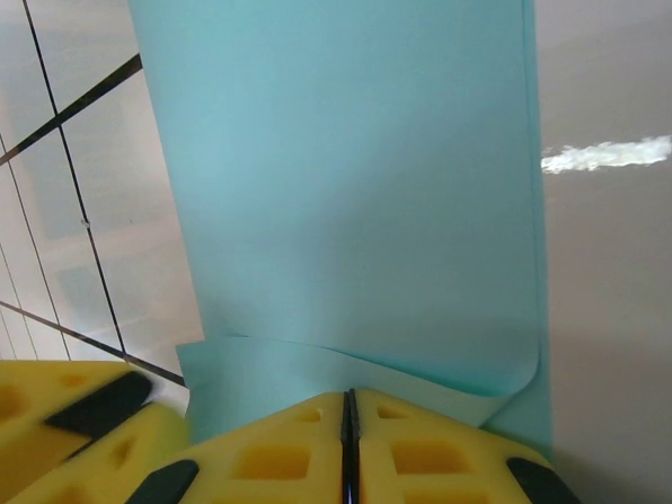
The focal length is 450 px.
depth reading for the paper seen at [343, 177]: 81 millimeters
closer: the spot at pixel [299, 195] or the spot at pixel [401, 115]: the spot at pixel [401, 115]
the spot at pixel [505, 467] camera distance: 60 millimeters
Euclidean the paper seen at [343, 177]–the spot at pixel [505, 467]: 52 millimeters
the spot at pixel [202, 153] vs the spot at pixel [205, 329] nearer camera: the spot at pixel [202, 153]
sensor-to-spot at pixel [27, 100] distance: 194 millimeters
